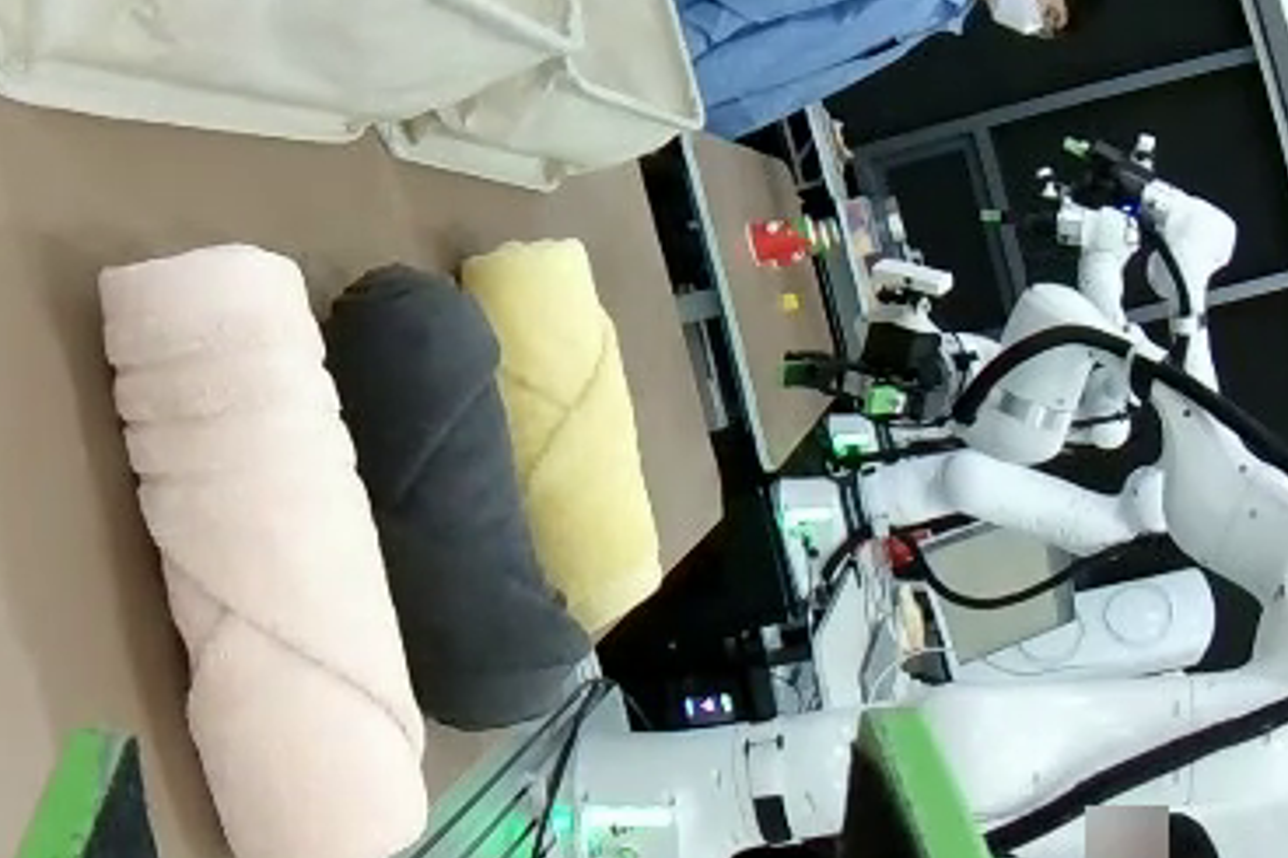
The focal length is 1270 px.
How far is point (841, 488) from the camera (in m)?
2.118
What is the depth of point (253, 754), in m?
0.399
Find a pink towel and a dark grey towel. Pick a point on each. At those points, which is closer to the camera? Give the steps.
Pink towel: pixel (253, 499), depth: about 40.1 cm
Dark grey towel: pixel (495, 642), depth: about 53.9 cm
Comparison: 40.1 < 53.9
Closer to the camera: pink towel
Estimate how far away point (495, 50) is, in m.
0.537
